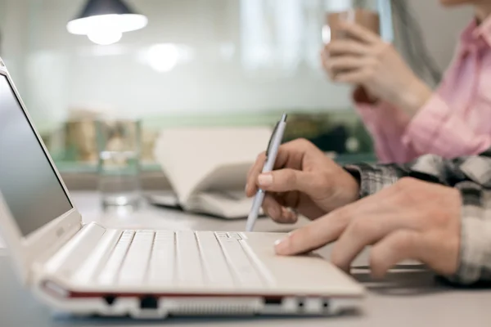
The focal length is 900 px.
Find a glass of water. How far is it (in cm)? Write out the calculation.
Pixel: (119, 162)
Edges: (118, 119), (120, 207)
Size in the image = sqrt((120 - 118)^2 + (207 - 119)^2) = 88 px
Actual size ≈ 10.9 cm
Distance from the camera = focal length * actual size / size in the image = 900 * 10.9 / 88 = 111.5 cm
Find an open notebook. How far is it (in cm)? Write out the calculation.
Pixel: (209, 168)
Edges: (149, 196), (265, 147)
Size in the image = sqrt((265 - 149)^2 + (196 - 147)^2) = 126 px
Actual size ≈ 15.2 cm
Distance from the camera = focal length * actual size / size in the image = 900 * 15.2 / 126 = 108.6 cm
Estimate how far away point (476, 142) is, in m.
1.045
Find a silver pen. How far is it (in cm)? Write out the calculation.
Pixel: (267, 169)
Edges: (248, 230), (284, 114)
Size in the image = sqrt((284 - 248)^2 + (230 - 114)^2) = 121 px
Actual size ≈ 11.6 cm
Distance from the camera = focal length * actual size / size in the image = 900 * 11.6 / 121 = 86.3 cm
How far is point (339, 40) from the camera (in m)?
1.117
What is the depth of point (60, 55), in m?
1.482
